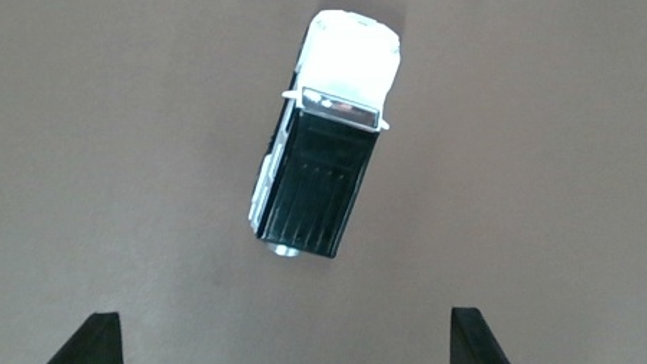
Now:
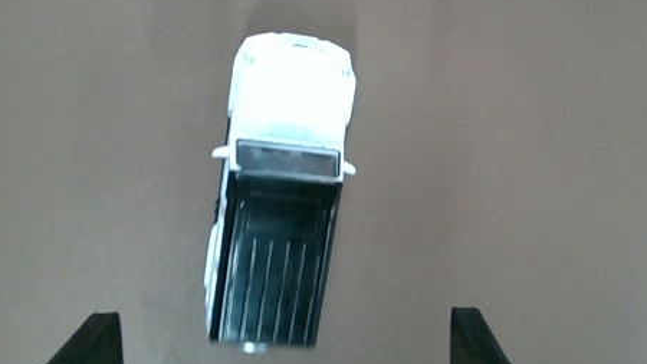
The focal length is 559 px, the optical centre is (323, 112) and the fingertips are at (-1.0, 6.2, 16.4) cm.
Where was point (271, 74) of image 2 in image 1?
[337, 41]
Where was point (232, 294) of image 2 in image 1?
[280, 203]
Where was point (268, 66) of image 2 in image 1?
[335, 35]
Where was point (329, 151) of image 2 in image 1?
[372, 109]
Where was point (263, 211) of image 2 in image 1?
[315, 144]
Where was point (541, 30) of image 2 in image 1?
[550, 48]
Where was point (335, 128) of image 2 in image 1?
[377, 94]
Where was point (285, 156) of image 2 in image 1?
[338, 105]
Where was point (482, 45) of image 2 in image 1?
[501, 52]
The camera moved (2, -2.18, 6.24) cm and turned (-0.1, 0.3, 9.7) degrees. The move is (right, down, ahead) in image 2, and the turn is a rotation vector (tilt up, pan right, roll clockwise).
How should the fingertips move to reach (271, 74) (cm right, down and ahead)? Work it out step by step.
Match in image 1: (337, 41)
Lens distortion: small
Corrected for the turn = (337, 41) rotated by (0.1, -0.3, -9.7) degrees = (322, 39)
Shift in x = 322 - 271 = 51 px
Pixels from centre = 322 - 323 = -1 px
Depth = (focal length · move right - pixels from centre · move ahead) / shift = (559 · 2 - (-1) · 6.24) / 51 = (1118 - (-6.24)) / 51 = 1124.24 / 51 = 22.0 cm
Right of the camera = (x - centre x) · depth / focal length = (271 - 323) · 22.0 / 559 = -2.0 cm
Down from the camera = (y - centre y) · depth / focal length = (74 - 112) · 22.0 / 559 = -1.5 cm
From the fingertips = (right, down, depth) - fingertips = (-2.0, -1.5, 22.0) - (-1.0, 6.2, 16.4) = (-1.0, -7.7, 5.6) cm
Would closing now pinch that exact spot? no
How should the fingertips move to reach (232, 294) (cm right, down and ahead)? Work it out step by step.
Match in image 1: (280, 203)
Lens distortion: small
Corrected for the turn = (280, 203) rotated by (0.1, -0.3, -9.7) degrees = (293, 208)
Shift in y = 208 - 294 = -86 px
Pixels from centre = 208 - 112 = 96 px
Depth = (focal length · move down - pixels from centre · move ahead) / shift = (559 · (-2.18) - 96 · 6.24) / (-86) = (-1218.62 - 599.04) / (-86) = -1817.66 / (-86) = 21.1 cm
Right of the camera = (x - centre x) · depth / focal length = (232 - 323) · 21.1 / 559 = -3.4 cm
Down from the camera = (y - centre y) · depth / focal length = (294 - 112) · 21.1 / 559 = 6.9 cm
From the fingertips = (right, down, depth) - fingertips = (-3.4, 6.9, 21.1) - (-1.0, 6.2, 16.4) = (-2.4, 0.7, 4.7) cm
Would closing now pinch that exact spot? no
